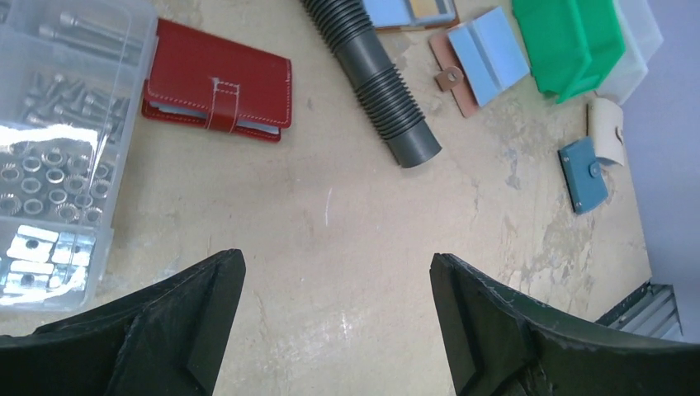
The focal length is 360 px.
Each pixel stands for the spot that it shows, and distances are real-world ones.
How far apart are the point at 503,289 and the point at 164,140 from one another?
0.857 feet

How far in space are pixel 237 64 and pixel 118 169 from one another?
11.4 cm

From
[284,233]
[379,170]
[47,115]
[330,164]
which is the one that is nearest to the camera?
[47,115]

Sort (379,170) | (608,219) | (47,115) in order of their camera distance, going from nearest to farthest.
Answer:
(47,115), (379,170), (608,219)

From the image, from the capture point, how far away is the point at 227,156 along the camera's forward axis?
0.292m

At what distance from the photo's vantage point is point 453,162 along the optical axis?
1.393 feet

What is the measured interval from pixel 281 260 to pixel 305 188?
67 millimetres

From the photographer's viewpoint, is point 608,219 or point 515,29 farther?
point 608,219

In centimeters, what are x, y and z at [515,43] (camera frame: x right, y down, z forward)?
(21.6, -20.9, 47.4)

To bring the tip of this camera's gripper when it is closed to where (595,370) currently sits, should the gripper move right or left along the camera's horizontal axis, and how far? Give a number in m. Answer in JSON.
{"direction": "right", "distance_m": 0.042}

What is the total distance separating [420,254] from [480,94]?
0.696 feet

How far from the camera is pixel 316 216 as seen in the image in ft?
1.074

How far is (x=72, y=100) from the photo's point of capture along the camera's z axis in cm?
21.2

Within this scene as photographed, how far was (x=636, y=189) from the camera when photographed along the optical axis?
70.3 centimetres

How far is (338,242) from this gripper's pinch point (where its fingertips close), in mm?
189

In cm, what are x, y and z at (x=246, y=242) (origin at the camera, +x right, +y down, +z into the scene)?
(-8.9, 3.5, 29.3)

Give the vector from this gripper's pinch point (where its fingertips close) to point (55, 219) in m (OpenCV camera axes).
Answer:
(-0.165, -0.013, 0.055)

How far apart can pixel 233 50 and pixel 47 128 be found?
0.132 m

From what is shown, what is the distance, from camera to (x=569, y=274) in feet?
1.730

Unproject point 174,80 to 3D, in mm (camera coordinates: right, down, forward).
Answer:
(-125, -83, 245)

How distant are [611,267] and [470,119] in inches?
15.25

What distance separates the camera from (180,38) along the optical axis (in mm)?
254

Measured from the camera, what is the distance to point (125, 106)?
227 mm

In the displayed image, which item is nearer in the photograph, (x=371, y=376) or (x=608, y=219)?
(x=371, y=376)

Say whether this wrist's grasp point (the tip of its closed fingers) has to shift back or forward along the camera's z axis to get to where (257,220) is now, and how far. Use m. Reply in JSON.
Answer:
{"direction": "forward", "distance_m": 0.151}

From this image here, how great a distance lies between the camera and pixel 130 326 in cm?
7.3
